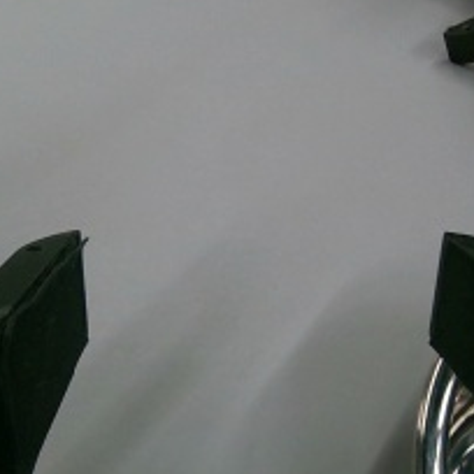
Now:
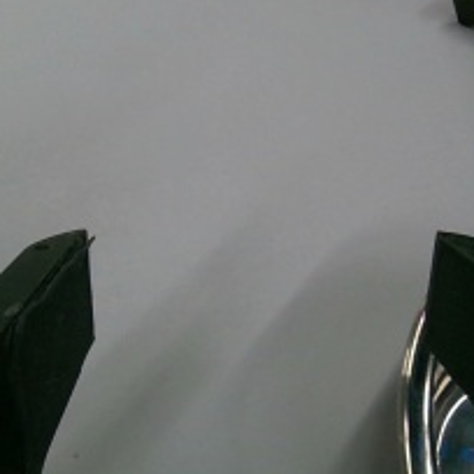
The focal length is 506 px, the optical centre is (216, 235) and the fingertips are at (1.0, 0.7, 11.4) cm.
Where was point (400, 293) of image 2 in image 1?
[406, 338]
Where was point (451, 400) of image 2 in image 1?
[465, 442]
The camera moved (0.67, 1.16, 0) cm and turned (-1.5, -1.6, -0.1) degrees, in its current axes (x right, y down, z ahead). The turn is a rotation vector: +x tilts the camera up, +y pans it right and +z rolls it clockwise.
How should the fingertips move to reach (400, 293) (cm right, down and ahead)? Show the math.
Same point in image 1: (406, 338)
Lens distortion: small
With the camera's turn undone = (406, 338) rotated by (1.5, 1.6, 0.1) degrees = (421, 326)
Disparity in y = 326 - 293 = 33 px
Pixels from centre = 326 - 235 = 91 px
Depth = (focal length * move down - pixels from centre * move ahead) / disparity = (506 * 1.16 - 91 * 0) / 33 = (586.96 - 0) / 33 = 586.96 / 33 = 17.8 cm
Right of the camera = (x - centre x) * depth / focal length = (400 - 216) * 17.8 / 506 = 6.5 cm
Down from the camera = (y - centre y) * depth / focal length = (293 - 235) * 17.8 / 506 = 2.0 cm
Offset = (right, down, depth) - fingertips = (6.5, 2.0, 17.8) - (1.0, 0.7, 11.4) = (5.5, 1.3, 6.4) cm
Would the fingertips close on that exact spot? no
